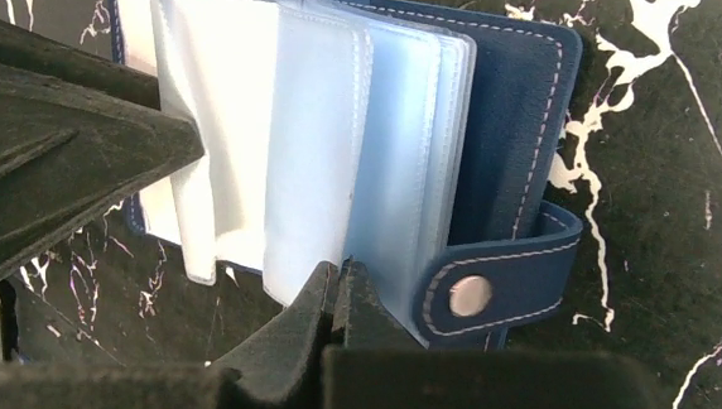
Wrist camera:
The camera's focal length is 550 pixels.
Q: Give me the direct distance from point (x=537, y=75) to point (x=297, y=3). Give it in centimeters.
A: Approximately 6.5 cm.
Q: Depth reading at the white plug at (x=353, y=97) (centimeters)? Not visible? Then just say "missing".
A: missing
Q: What's the z-distance of the pale blue sleeves at (x=388, y=140) from the camera (centimeters)? Not visible? Then just say "missing".
A: Approximately 13.0 cm.
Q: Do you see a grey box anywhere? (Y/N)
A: N.
